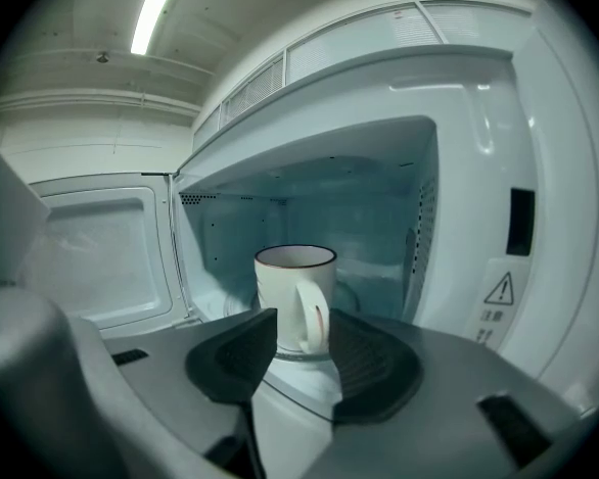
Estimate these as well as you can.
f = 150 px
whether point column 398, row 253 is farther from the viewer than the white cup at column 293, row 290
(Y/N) Y
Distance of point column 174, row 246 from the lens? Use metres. 0.198 metres
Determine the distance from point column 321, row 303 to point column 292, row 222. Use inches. 12.1 inches
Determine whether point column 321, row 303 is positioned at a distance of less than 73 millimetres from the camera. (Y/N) N
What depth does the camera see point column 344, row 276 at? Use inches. 12.3 inches
